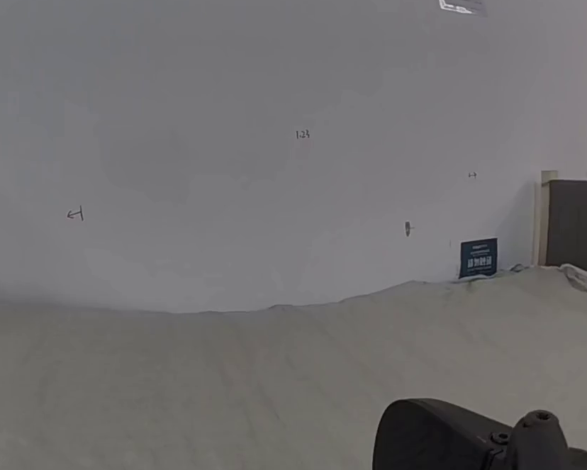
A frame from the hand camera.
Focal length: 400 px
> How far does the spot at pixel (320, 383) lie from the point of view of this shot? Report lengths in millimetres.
655 millimetres.
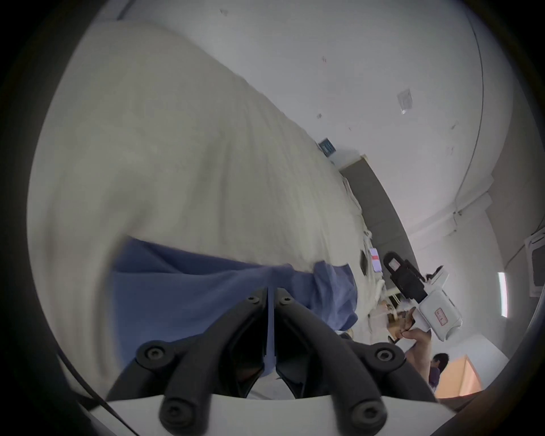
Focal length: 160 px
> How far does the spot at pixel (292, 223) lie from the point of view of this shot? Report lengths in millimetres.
341 millimetres.
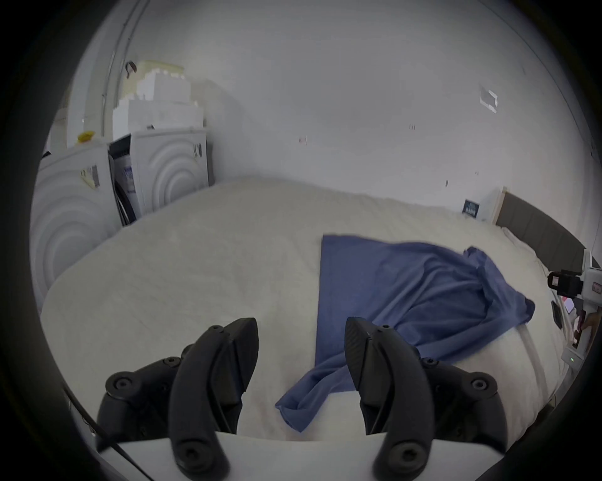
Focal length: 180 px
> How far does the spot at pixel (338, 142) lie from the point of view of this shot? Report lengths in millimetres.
915 millimetres.
